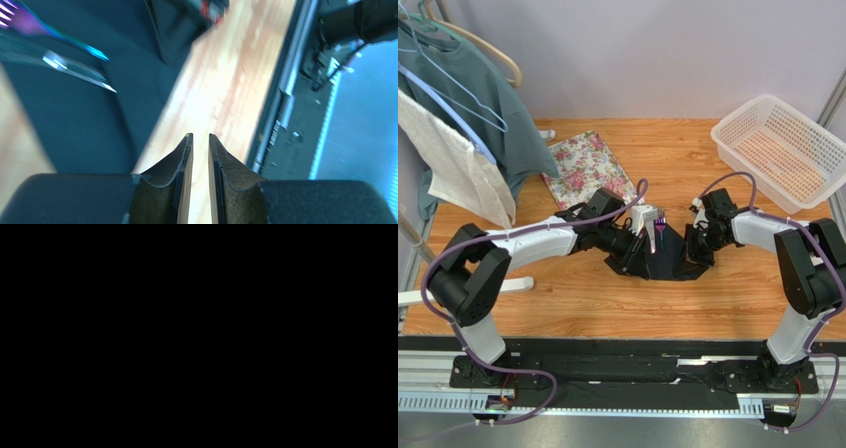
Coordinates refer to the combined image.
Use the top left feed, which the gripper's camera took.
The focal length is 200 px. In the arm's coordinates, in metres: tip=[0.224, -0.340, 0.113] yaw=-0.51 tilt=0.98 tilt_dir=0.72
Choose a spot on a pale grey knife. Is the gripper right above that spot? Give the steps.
Pale grey knife: at (70, 66)
Where the gripper would land: (162, 130)
Offset right in the image ~ -0.096 m
Offset up in the image ~ 0.065 m
Image right, in the arm's axes = (cos(yaw), sin(yaw)) = (cos(-0.51), sin(-0.51)) = (0.873, -0.488)
Image up, in the arm's axes = (-sin(yaw), cos(yaw)) = (0.488, 0.873)
Move = offset right * image right + offset up * image up = -0.096 * (0.873, -0.488) + 0.065 * (0.488, 0.873) = (-0.052, 0.104) m
Target = tip + move = (0.224, -0.340) + (-0.052, 0.104) = (0.172, -0.236) m
Distance to move = sqrt((-0.052)**2 + 0.104**2) = 0.116 m
Lined up (within 0.02 m)? 0.116 >= 0.02, so no
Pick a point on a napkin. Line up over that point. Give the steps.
Napkin: at (70, 117)
Where the gripper would land: (162, 130)
Offset right in the image ~ -0.095 m
Offset up in the image ~ 0.016 m
Image right, in the arm's axes = (cos(yaw), sin(yaw)) = (cos(-0.51), sin(-0.51)) = (0.873, -0.488)
Image up, in the arm's axes = (-sin(yaw), cos(yaw)) = (0.488, 0.873)
Move = offset right * image right + offset up * image up = -0.095 * (0.873, -0.488) + 0.016 * (0.488, 0.873) = (-0.075, 0.060) m
Target = tip + move = (0.224, -0.340) + (-0.075, 0.060) = (0.149, -0.280) m
Distance to move = sqrt((-0.075)**2 + 0.060**2) = 0.096 m
Lined up before the move (within 0.02 m)? 0.096 >= 0.02, so no
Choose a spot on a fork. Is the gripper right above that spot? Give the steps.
Fork: at (24, 21)
Where the gripper would land: (162, 130)
Offset right in the image ~ -0.130 m
Offset up in the image ~ 0.101 m
Image right, in the arm's axes = (cos(yaw), sin(yaw)) = (cos(-0.51), sin(-0.51)) = (0.873, -0.488)
Image up, in the arm's axes = (-sin(yaw), cos(yaw)) = (0.488, 0.873)
Move = offset right * image right + offset up * image up = -0.130 * (0.873, -0.488) + 0.101 * (0.488, 0.873) = (-0.064, 0.152) m
Target = tip + move = (0.224, -0.340) + (-0.064, 0.152) = (0.160, -0.188) m
Distance to move = sqrt((-0.064)**2 + 0.152**2) = 0.165 m
Lined up (within 0.02 m)? 0.165 >= 0.02, so no
